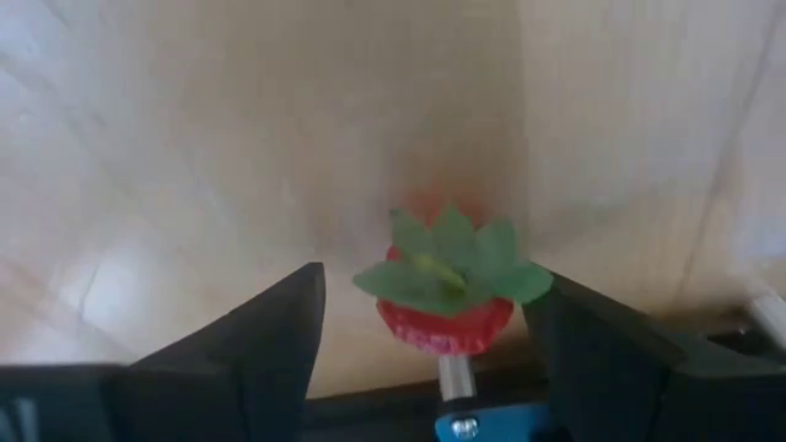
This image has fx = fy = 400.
gripper tip distance to the red strawberry near <442, 295>: 0.017 metres
